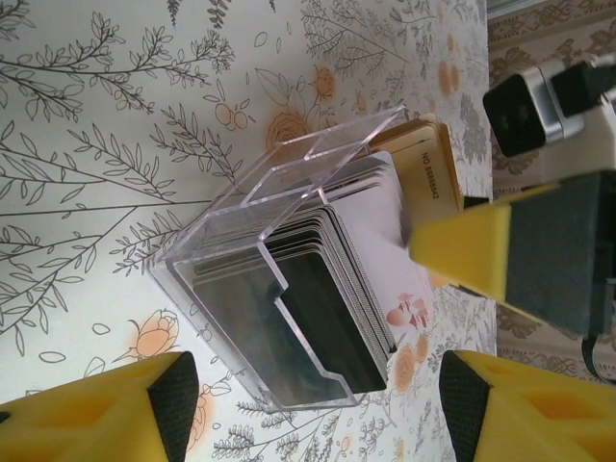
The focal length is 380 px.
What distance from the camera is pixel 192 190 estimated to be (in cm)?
15.8

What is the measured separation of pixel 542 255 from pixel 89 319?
160mm

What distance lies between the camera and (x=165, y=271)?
0.482ft

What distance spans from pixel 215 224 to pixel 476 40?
53.0 cm

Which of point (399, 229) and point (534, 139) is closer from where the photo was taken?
point (399, 229)

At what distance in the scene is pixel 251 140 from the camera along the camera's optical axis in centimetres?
18.4

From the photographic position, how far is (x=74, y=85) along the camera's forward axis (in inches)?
4.81

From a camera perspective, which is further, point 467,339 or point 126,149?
point 467,339

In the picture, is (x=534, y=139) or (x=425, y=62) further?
(x=425, y=62)

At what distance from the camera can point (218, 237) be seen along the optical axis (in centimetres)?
14.3

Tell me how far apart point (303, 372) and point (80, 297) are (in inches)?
3.65

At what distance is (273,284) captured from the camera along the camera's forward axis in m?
0.14

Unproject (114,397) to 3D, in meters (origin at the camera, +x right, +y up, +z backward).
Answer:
(-0.037, -0.031, -0.069)

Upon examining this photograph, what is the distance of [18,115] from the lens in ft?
0.36

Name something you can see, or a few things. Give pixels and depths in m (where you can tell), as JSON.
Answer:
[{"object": "clear acrylic box", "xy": [241, 290]}, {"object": "credit cards", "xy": [337, 260], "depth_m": 0.139}, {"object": "tan card", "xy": [428, 171], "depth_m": 0.178}]

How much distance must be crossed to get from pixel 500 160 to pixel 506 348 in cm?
32.8

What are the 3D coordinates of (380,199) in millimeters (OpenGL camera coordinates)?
(28, 13, -152)

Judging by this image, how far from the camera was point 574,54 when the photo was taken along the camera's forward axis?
56.7 centimetres
